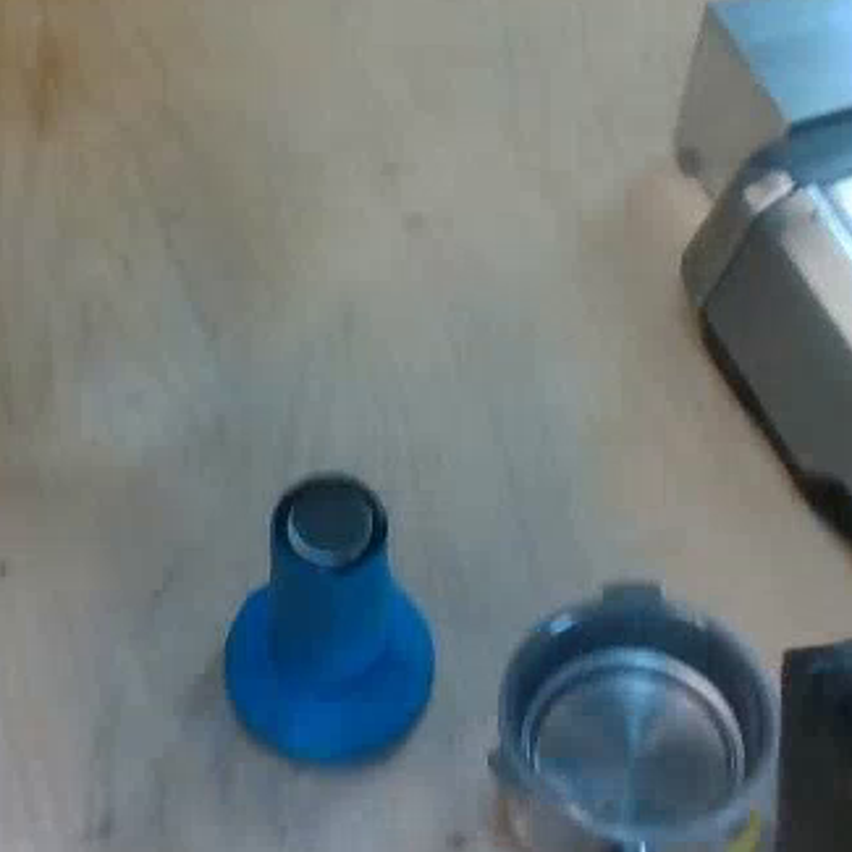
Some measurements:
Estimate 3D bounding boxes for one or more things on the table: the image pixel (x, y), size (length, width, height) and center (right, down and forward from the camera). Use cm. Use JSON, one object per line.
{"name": "blue coffee tamper", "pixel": [329, 661], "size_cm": [4.8, 3.7, 7.1], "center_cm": [-2.2, 4.8, 35.7]}

